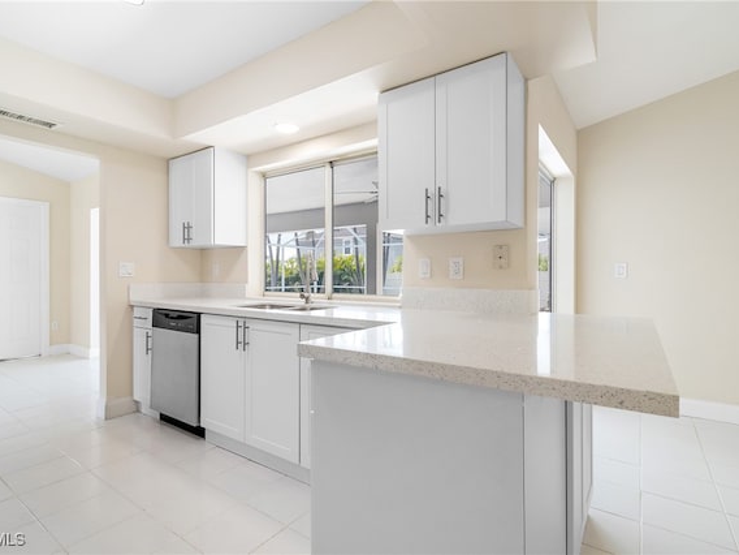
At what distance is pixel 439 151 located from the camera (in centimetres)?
213

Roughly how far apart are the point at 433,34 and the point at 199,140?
2149 mm

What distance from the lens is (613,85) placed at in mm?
3239

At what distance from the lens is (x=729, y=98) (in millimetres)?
3406

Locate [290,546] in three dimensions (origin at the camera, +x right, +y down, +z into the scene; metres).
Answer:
(-0.34, 1.16, 1.75)

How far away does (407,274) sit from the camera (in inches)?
102

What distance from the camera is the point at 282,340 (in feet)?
7.82

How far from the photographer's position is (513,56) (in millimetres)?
1985

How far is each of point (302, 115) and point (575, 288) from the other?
299cm

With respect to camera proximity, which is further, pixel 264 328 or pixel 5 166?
pixel 5 166

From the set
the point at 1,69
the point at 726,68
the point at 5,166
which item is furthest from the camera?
the point at 5,166

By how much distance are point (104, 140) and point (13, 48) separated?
85 cm

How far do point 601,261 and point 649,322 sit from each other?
91.3 inches

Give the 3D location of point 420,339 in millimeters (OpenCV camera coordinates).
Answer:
(163, 198, 1328)

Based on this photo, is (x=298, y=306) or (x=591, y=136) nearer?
(x=298, y=306)

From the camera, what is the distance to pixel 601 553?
180 cm

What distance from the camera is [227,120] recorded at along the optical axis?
9.28 feet

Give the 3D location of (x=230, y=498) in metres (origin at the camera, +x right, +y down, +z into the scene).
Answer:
(-0.73, 1.15, 2.12)

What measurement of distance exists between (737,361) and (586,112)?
2352 millimetres

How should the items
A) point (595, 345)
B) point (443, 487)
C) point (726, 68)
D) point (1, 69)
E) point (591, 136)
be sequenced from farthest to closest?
point (591, 136)
point (726, 68)
point (1, 69)
point (595, 345)
point (443, 487)

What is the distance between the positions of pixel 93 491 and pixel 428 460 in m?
2.07

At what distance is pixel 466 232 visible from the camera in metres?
2.39

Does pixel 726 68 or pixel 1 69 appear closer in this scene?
pixel 1 69
